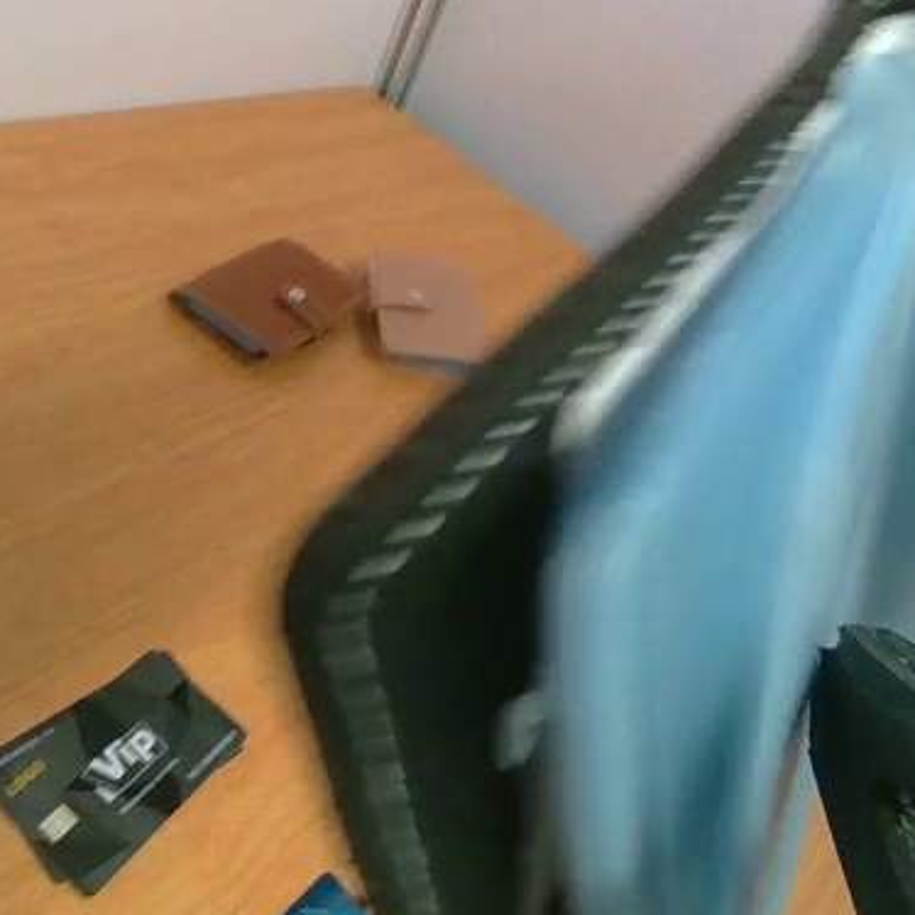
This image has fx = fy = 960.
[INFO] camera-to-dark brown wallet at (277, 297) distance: 587 mm.
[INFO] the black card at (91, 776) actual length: 82 mm.
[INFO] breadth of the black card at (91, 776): 54 mm.
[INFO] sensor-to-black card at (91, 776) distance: 350 mm.
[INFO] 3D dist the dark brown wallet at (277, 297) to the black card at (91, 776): 306 mm.
